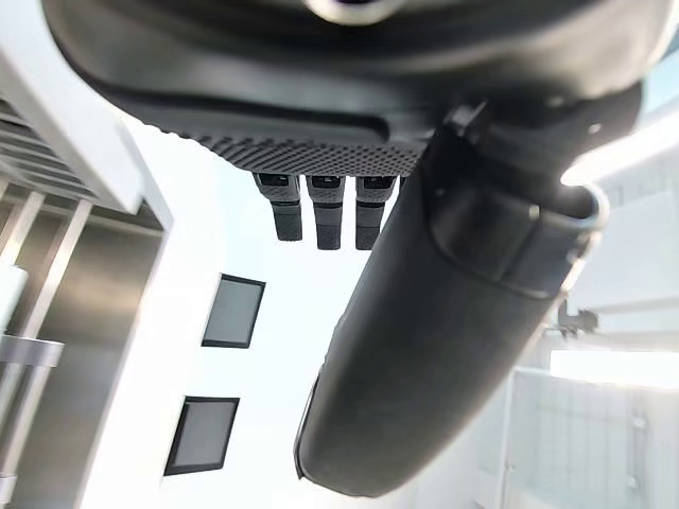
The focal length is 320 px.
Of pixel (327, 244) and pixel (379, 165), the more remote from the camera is pixel (327, 244).
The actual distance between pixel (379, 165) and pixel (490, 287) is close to 46 mm.
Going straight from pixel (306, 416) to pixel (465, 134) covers 79 mm.
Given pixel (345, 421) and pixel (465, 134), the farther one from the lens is pixel (345, 421).
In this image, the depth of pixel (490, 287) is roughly 53 mm.
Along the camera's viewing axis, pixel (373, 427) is 70 mm out.
